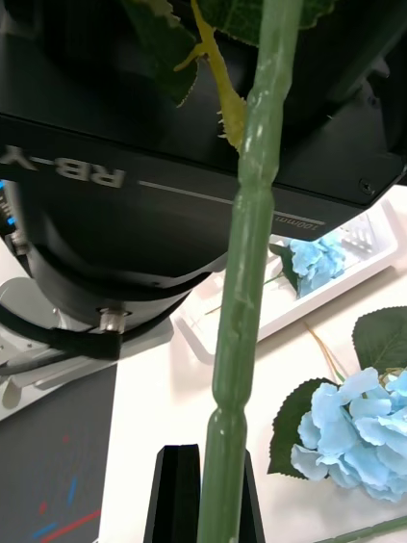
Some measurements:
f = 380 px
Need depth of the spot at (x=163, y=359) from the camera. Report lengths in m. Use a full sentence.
The depth of the spot at (x=163, y=359) is 0.725 metres.

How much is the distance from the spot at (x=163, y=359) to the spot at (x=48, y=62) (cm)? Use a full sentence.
The distance of the spot at (x=163, y=359) from the spot at (x=48, y=62) is about 68.5 centimetres.

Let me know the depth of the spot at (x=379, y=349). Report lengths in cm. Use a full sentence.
Along the camera's viewing axis, the spot at (x=379, y=349) is 40.9 centimetres out.

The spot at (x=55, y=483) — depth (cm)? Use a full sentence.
The spot at (x=55, y=483) lies at roughly 179.4 centimetres from the camera.

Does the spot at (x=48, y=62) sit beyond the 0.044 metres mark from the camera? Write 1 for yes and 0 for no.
1

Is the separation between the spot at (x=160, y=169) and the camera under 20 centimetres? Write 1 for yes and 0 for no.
1

